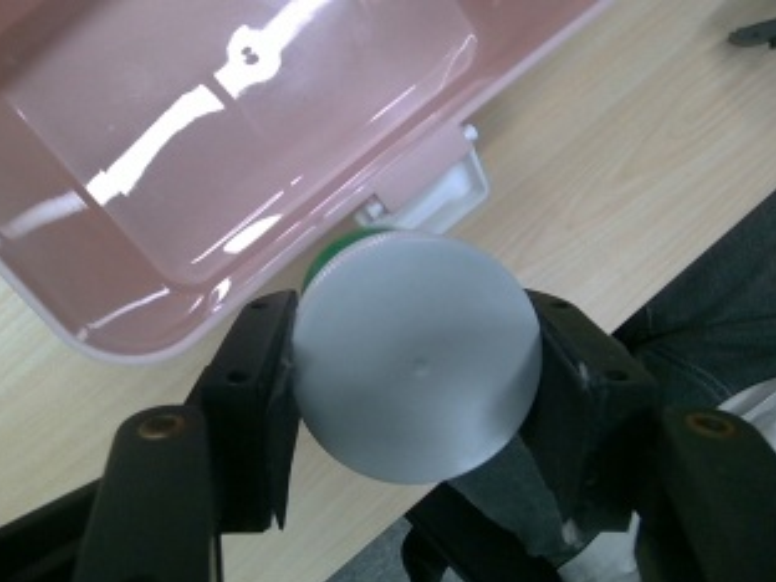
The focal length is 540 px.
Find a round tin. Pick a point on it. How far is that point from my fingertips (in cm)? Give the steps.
Where the fingertips would meet: pixel (399, 334), depth ≈ 11.4 cm
Round tin: pixel (411, 374), depth ≈ 8.5 cm
Ahead = object depth - fingertip depth = 8.5 - 11.4 = -2.9 cm
Right of the fingertips ≈ 0.0 cm
Down from the fingertips ≈ 0.4 cm
Straight-line distance = sqrt(ahead^2 + right^2 + down^2) = sqrt((-2.9)^2 + 0.0^2 + 0.4^2) = 2.9 cm
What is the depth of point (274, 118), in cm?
26.7
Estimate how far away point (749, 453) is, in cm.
6.3
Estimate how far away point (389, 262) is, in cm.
8.3
